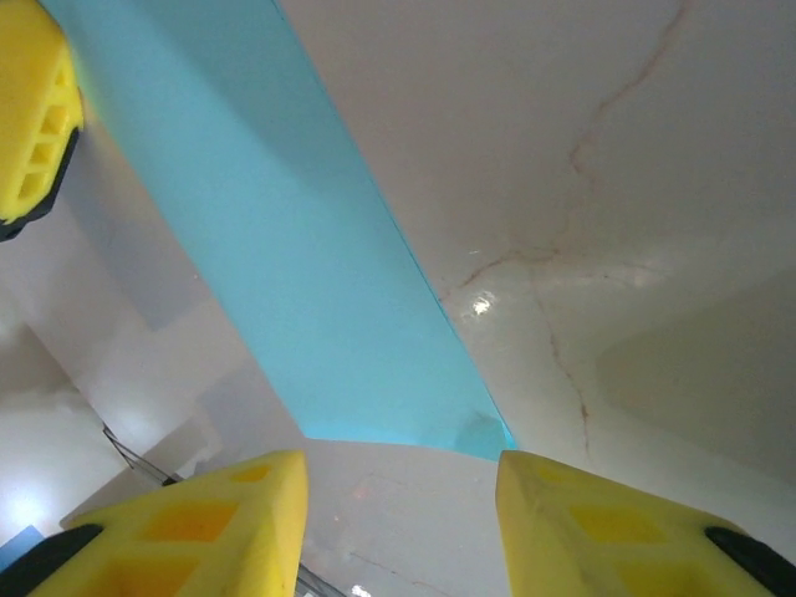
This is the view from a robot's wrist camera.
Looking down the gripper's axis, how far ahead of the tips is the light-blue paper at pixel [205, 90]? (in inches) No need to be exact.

I'd say 2 inches.

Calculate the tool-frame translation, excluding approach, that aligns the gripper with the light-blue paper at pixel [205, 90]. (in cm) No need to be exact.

Go 5 centimetres to the left and 6 centimetres up.

